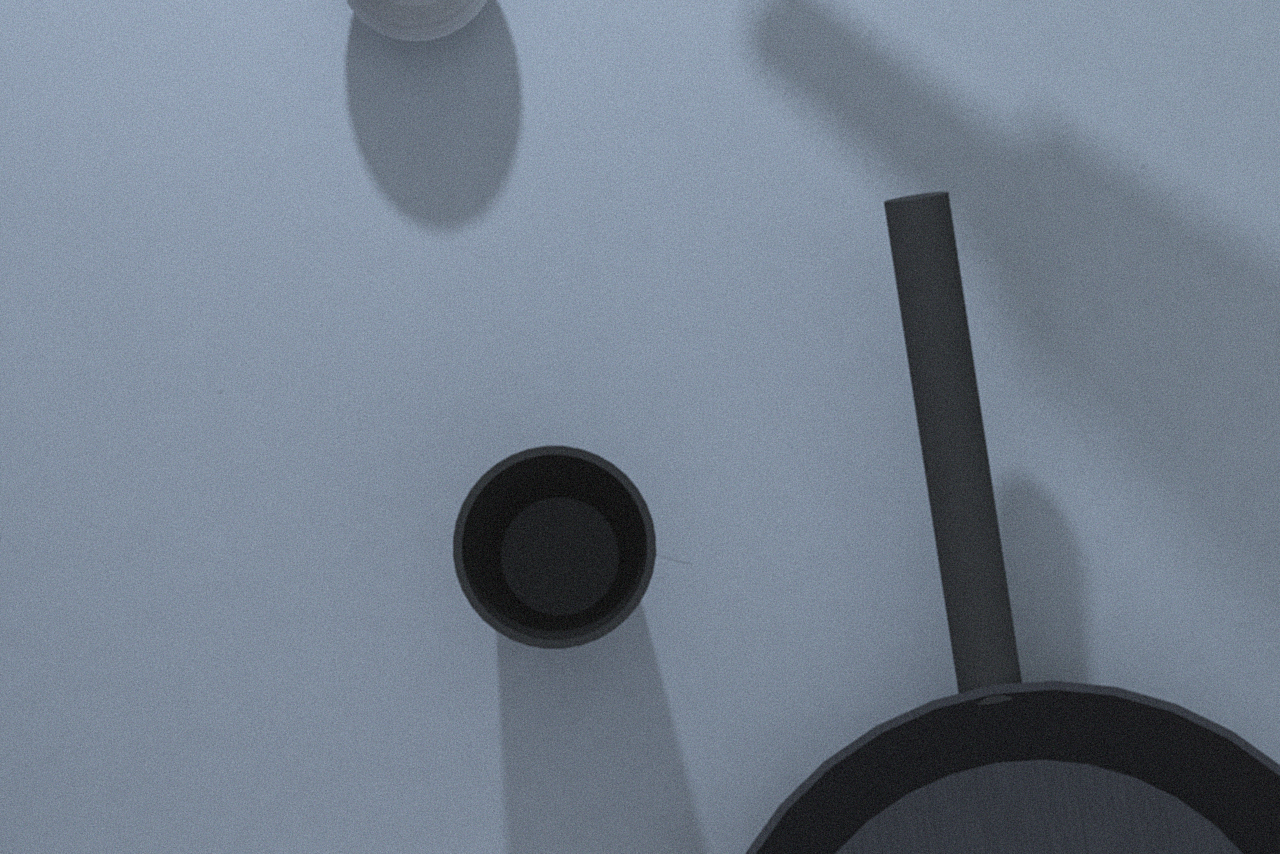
1. Need depth of the spot at pixel (x=1256, y=826) from the camera.
(A) 1.4 metres
(B) 4.1 metres
(C) 0.8 metres
(D) 2.4 metres
A
2. What's the straight distance from the spot at pixel (x=235, y=114) over to the spot at pixel (x=1249, y=773)?
(A) 0.4 metres
(B) 0.2 metres
(C) 0.3 metres
A
3. What's the depth of the spot at pixel (x=847, y=752) in this frame?
(A) 0.7 metres
(B) 1.4 metres
(C) 0.4 metres
(D) 2.7 metres
B
4. What's the camera's distance to the cup at (x=554, y=547)?
(A) 2.4 metres
(B) 1.4 metres
(C) 0.8 metres
(D) 4.2 metres
B
5. Estimate the camera's range to the spot at pixel (x=235, y=114).
(A) 3.2 metres
(B) 1.4 metres
B
